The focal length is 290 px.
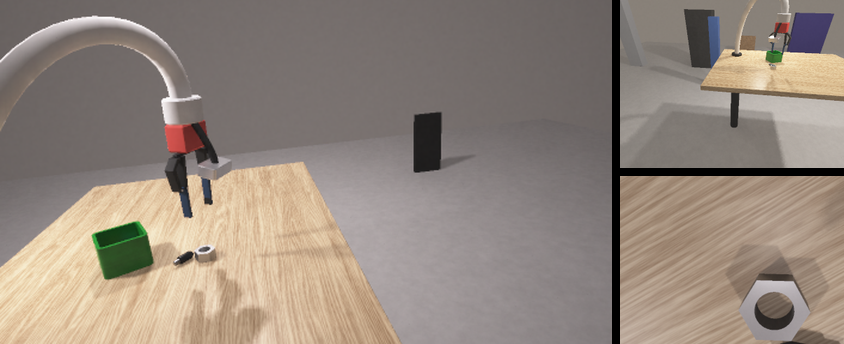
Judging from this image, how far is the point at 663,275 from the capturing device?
20.5 centimetres

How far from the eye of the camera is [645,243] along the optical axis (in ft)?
0.665

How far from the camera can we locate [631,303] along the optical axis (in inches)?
8.33

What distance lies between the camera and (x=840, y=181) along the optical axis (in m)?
0.175

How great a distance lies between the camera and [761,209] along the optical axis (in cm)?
18.6
